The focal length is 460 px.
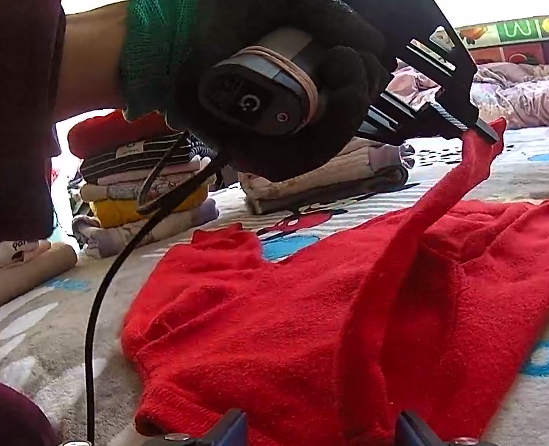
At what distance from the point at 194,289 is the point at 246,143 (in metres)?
0.16

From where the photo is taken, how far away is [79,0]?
6.256 feet

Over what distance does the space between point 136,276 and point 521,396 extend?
429 millimetres

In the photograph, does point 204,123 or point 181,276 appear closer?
point 204,123

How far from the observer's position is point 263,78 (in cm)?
17.3

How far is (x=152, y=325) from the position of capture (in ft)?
0.98

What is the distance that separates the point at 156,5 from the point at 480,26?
5.927ft

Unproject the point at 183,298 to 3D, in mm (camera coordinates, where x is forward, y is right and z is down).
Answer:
(320, -64, 52)

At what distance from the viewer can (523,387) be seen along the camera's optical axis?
0.527 ft

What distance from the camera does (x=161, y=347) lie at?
0.910ft

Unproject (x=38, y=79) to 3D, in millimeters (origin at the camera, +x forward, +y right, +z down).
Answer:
(159, -92, -59)

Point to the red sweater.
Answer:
[340, 326]

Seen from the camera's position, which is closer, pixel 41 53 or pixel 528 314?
pixel 41 53

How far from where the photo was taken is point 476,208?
0.42 m

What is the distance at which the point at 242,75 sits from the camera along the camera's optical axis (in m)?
0.17

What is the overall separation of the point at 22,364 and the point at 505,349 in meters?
0.37

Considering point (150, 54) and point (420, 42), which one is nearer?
point (150, 54)

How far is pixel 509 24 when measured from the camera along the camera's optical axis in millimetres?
1529
